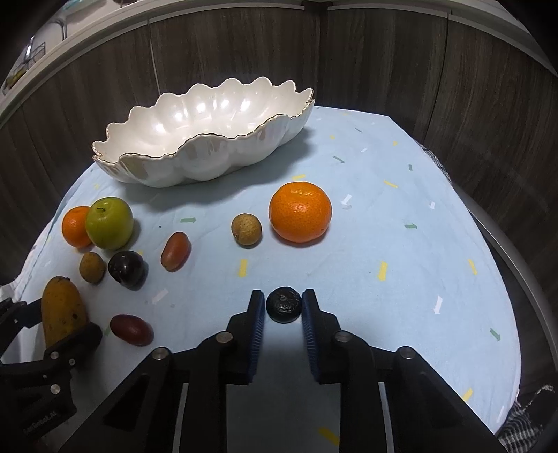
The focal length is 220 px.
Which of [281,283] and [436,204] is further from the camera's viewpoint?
[436,204]

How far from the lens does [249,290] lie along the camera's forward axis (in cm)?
13.1

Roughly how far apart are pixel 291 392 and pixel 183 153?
166 mm

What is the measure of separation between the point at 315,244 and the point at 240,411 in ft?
0.392

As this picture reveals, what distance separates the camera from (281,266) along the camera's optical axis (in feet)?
0.468

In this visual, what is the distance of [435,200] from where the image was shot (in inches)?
7.16

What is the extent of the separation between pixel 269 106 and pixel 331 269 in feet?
0.876

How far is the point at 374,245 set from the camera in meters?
0.151

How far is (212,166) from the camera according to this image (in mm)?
158

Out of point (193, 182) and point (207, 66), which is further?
point (207, 66)

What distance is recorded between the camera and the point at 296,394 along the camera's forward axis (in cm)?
9.1

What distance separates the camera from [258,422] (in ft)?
0.263

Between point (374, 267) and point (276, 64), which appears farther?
point (276, 64)

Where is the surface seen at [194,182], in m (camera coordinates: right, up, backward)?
(-0.090, 0.058, -0.201)

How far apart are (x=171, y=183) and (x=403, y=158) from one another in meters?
0.273

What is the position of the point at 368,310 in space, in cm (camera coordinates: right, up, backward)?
(5.3, -4.3, -11.9)

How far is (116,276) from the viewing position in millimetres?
118

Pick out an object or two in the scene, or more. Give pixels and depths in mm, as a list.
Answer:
- small dark fruit (283, 305): 115 mm
- tabletop (400, 244): 150 mm
